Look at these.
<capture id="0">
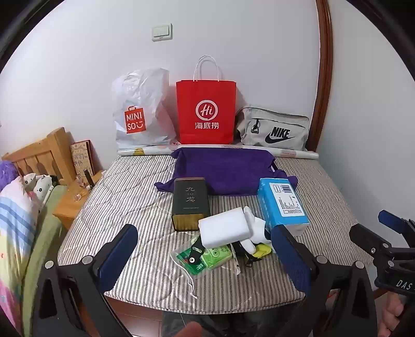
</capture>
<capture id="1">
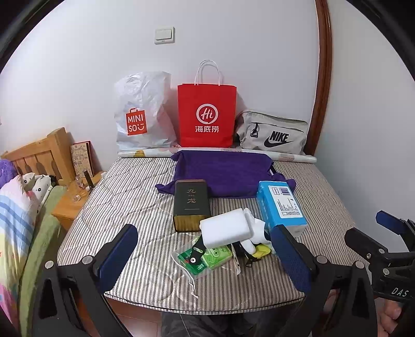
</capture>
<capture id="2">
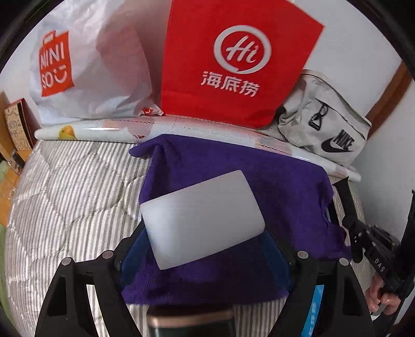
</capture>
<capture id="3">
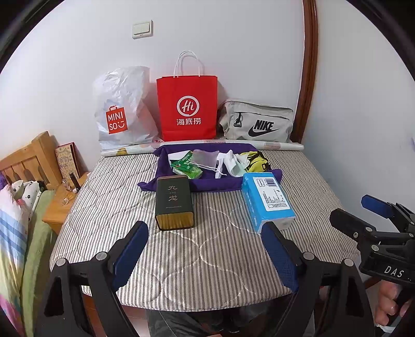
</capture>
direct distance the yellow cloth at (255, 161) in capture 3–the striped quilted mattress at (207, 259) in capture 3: 12.8 inches
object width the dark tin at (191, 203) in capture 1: 3.1 inches
